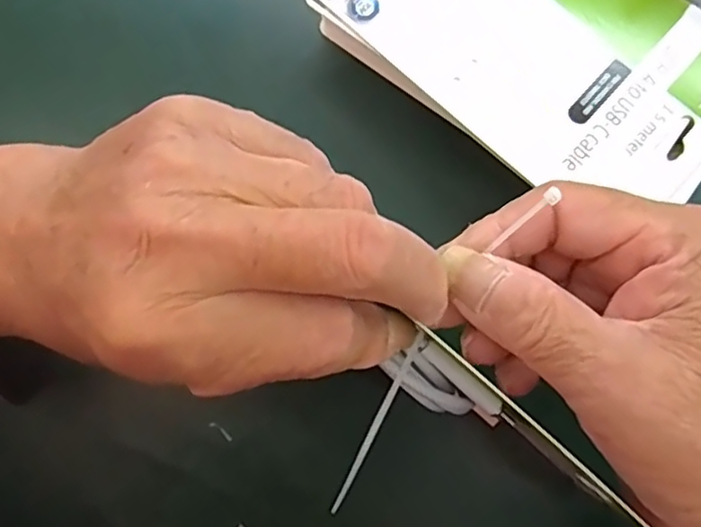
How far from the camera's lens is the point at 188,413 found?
292mm

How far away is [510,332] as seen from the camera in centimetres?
18.6

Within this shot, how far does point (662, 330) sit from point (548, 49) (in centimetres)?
14.1

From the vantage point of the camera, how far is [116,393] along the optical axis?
0.293 m

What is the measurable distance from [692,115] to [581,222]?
106 mm

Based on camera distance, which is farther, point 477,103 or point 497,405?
point 477,103

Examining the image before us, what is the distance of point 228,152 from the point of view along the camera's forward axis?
172mm

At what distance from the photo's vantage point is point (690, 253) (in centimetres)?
17.8

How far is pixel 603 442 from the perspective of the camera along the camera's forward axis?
17.2 cm

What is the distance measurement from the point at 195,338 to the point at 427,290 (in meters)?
0.060

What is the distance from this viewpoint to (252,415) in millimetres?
292

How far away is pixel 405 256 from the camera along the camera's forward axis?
0.160 m

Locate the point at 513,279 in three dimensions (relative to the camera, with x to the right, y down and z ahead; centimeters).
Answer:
(4.8, 0.4, 19.0)

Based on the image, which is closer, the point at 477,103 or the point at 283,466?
the point at 477,103

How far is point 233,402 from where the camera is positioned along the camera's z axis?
0.962 ft

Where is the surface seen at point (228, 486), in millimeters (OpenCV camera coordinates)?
(-52, 94, 287)

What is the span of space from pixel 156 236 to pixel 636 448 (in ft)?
0.431

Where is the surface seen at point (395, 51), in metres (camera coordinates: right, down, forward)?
(0.019, -0.089, 0.265)

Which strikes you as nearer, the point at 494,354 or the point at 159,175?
the point at 159,175

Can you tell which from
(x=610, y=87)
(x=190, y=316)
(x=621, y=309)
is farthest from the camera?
(x=610, y=87)

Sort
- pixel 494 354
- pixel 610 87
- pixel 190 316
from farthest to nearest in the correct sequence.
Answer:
1. pixel 610 87
2. pixel 494 354
3. pixel 190 316

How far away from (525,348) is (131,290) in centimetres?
10.6

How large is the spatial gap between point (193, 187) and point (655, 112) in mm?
195
